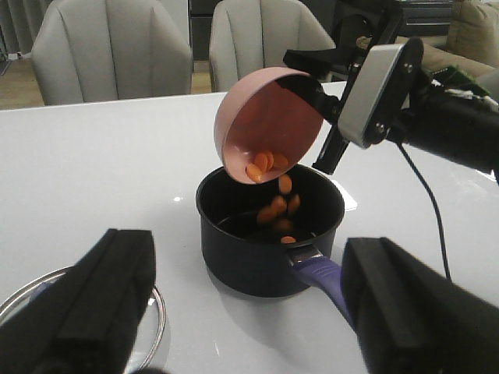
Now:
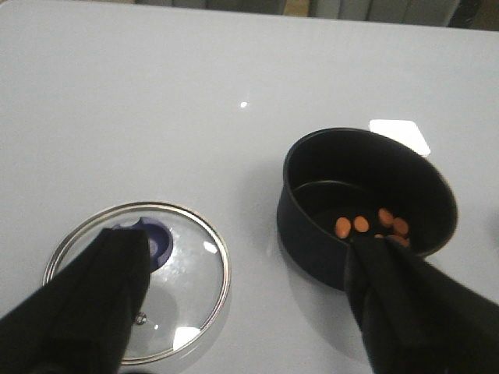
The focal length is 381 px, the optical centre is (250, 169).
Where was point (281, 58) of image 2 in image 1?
[190, 127]
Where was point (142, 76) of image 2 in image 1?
[58, 161]
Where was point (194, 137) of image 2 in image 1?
[116, 202]
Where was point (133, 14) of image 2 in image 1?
[45, 114]
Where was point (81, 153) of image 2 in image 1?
[2, 236]
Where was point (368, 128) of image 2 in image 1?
hidden
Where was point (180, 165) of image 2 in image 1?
[105, 227]
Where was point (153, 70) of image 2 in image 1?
[69, 155]
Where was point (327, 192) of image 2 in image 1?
[246, 221]
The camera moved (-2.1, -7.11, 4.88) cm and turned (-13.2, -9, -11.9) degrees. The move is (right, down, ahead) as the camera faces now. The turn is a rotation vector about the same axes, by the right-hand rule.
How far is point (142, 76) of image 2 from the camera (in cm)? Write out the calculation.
Match in image 1: (58, 161)
Lens distortion: small
With the camera's turn undone = (58, 161) rotated by (13.2, 9, 11.9) degrees = (136, 42)
Disparity in y = 42 - 76 = -34 px
Pixels from centre = 42 - 169 = -127 px
Depth = (focal length × move down - pixels from centre × move ahead) / disparity = (381 × (-7.11) - (-127) × 4.88) / (-34) = (-2708.91 - (-619.76)) / (-34) = -2089.15 / (-34) = 61.4 cm
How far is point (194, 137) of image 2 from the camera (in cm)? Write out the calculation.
Match in image 1: (116, 202)
Lens distortion: small
With the camera's turn undone = (116, 202) rotated by (13.2, 9, 11.9) degrees = (184, 93)
Disparity in y = 93 - 137 = -44 px
Pixels from centre = 93 - 169 = -76 px
Depth = (focal length × move down - pixels from centre × move ahead) / disparity = (381 × (-7.11) - (-76) × 4.88) / (-44) = (-2708.91 - (-370.88)) / (-44) = -2338.03 / (-44) = 53.1 cm
